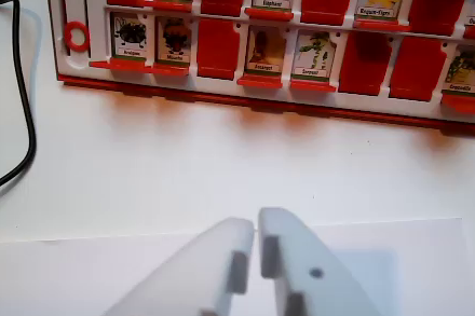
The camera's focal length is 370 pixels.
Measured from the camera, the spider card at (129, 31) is 25.4 cm away.
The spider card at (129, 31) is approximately 2.4 cm in width.
